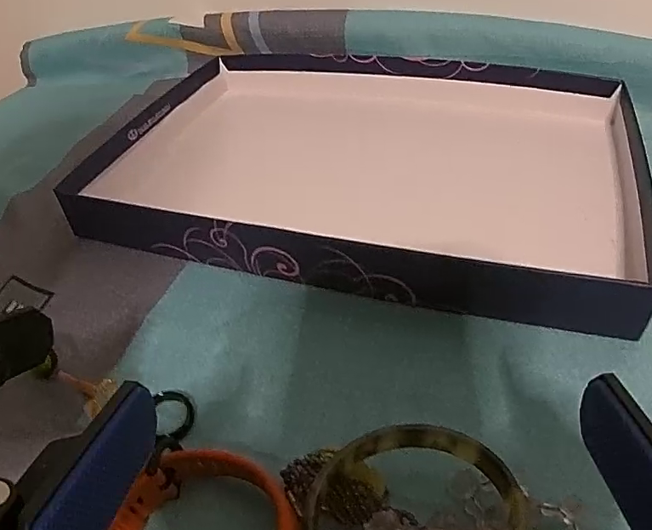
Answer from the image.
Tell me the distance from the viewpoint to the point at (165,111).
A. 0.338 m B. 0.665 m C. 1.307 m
A.
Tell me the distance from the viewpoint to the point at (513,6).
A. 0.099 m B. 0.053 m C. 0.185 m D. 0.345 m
D.
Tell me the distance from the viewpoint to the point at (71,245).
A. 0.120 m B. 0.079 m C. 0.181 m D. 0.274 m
D.
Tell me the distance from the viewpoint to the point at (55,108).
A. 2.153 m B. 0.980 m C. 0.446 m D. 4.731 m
C.
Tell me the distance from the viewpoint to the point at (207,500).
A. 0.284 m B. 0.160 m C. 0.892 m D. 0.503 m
B.
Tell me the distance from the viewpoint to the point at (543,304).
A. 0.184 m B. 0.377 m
A.
